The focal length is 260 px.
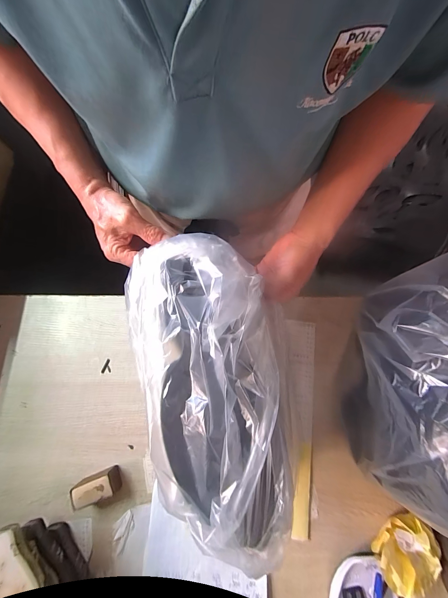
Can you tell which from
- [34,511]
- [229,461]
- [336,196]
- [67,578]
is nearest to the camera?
[229,461]

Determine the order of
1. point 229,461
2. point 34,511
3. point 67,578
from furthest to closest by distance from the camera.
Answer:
1. point 34,511
2. point 67,578
3. point 229,461

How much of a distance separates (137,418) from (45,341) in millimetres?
234

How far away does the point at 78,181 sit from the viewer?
0.32 meters

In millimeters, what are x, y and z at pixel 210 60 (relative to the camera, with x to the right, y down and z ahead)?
(-8, -142, 156)

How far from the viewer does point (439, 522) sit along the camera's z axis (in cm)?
25.8

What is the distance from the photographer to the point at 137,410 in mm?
478

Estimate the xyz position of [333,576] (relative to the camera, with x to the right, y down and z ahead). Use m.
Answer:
(0.174, 0.440, 0.415)

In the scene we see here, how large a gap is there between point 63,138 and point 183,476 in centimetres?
38.8

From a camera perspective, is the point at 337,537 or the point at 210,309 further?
the point at 337,537

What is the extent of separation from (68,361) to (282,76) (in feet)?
1.78

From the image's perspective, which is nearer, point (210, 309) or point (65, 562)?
point (210, 309)

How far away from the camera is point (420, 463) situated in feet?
0.86

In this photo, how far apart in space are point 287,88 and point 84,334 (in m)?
0.51

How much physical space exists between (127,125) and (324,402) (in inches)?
19.22

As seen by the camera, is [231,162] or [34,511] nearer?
[231,162]

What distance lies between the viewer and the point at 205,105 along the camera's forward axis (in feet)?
0.61

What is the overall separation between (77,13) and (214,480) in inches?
13.33

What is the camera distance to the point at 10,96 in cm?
29.0

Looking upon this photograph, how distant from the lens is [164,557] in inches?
16.61

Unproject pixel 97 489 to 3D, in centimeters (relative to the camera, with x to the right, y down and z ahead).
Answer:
(-20.3, 30.5, 41.9)

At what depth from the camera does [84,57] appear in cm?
17.7

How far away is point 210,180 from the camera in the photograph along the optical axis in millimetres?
261
